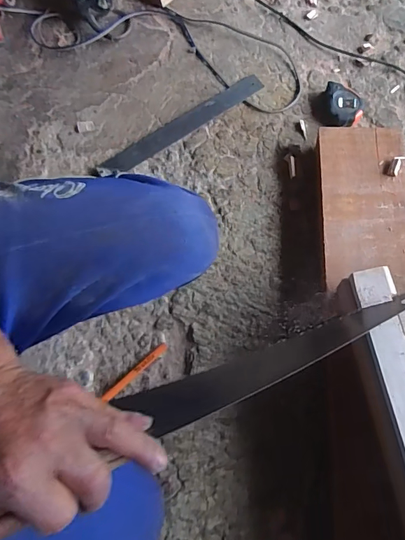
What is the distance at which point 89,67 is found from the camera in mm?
836

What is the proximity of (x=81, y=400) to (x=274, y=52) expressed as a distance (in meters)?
0.74

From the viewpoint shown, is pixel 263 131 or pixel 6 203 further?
pixel 263 131

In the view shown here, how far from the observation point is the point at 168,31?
834 mm

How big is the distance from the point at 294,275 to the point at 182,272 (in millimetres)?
268

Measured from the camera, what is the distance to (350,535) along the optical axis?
1.884 feet

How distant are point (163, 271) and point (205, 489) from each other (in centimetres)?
34.2

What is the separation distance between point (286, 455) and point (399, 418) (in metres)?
0.21

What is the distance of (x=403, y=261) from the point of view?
611 mm

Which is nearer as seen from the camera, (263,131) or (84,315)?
(84,315)

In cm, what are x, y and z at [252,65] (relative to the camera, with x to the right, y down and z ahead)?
(10.3, -42.6, 79.5)

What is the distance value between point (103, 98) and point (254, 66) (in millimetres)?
304

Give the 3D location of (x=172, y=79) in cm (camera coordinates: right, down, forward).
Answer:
(-5.6, -38.8, 80.7)

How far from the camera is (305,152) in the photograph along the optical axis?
29.25 inches

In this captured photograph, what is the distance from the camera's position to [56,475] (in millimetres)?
333

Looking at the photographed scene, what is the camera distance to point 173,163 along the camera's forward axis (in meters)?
0.77

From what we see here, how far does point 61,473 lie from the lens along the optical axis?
0.33 metres

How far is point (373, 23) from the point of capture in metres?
0.79

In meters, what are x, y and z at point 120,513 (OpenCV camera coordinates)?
(-0.077, 0.253, 0.535)

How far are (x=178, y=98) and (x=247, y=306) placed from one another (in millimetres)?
425
